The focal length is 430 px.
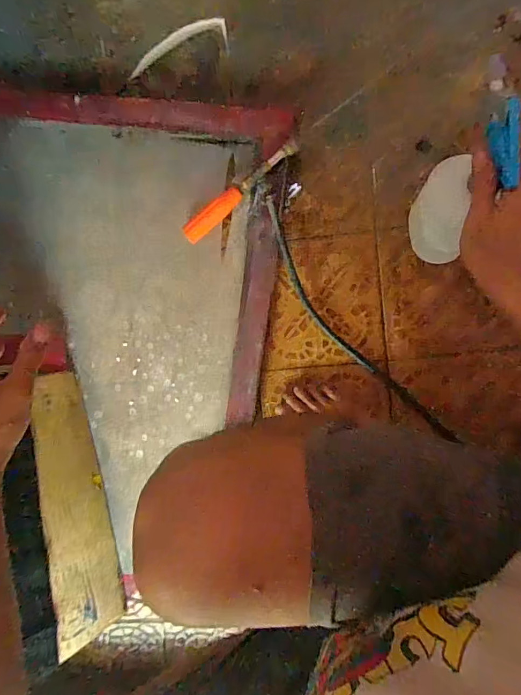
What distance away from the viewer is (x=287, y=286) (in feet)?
2.132

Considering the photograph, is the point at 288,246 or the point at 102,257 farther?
the point at 102,257

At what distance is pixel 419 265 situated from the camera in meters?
0.634

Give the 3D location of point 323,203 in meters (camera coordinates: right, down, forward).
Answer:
(0.095, -0.218, 0.649)

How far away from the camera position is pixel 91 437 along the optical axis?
66.3 cm

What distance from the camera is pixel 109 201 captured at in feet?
2.284

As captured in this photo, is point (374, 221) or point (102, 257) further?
point (102, 257)

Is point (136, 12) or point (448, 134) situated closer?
point (448, 134)

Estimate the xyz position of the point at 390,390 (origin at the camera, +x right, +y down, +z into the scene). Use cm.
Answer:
(19.9, 6.5, 65.5)

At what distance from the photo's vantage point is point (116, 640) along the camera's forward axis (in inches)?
26.61

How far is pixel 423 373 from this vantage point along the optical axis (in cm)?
65.2

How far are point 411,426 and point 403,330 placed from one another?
14.7 centimetres

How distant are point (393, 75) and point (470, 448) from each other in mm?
564

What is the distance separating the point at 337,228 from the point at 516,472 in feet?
1.438

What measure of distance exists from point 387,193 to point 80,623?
0.770m

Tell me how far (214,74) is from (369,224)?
337 millimetres

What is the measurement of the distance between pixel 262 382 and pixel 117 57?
575 mm

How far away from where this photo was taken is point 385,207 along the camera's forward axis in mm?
642

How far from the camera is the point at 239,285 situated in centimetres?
65.0

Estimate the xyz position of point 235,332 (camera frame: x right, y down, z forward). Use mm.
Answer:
(-39, -23, 654)

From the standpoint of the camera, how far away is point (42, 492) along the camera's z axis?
592 millimetres
